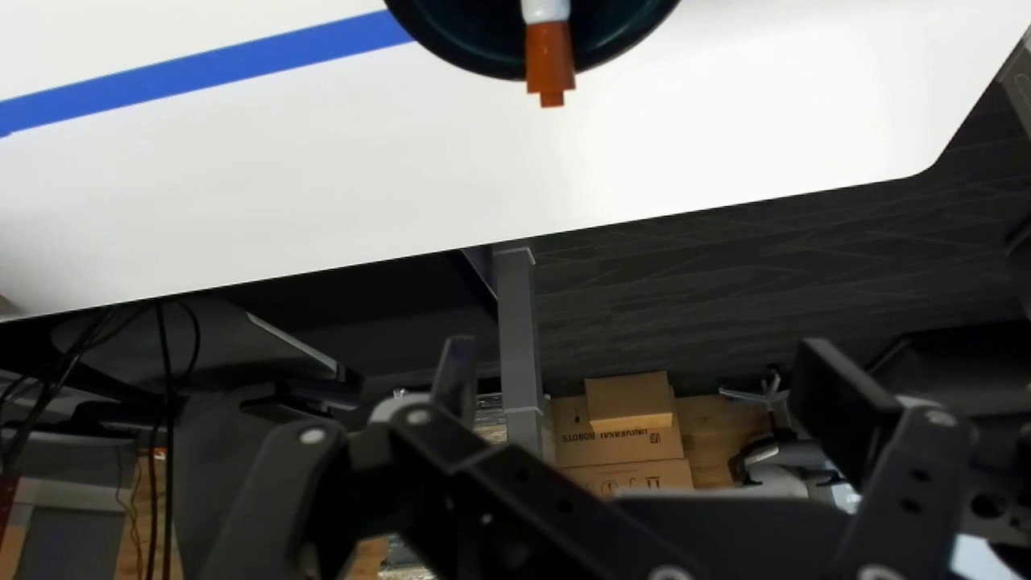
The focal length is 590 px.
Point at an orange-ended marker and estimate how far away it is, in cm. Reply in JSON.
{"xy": [550, 60], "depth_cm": 20.3}
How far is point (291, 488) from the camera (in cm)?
9.3
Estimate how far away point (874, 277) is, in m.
2.731
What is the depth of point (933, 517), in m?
0.082
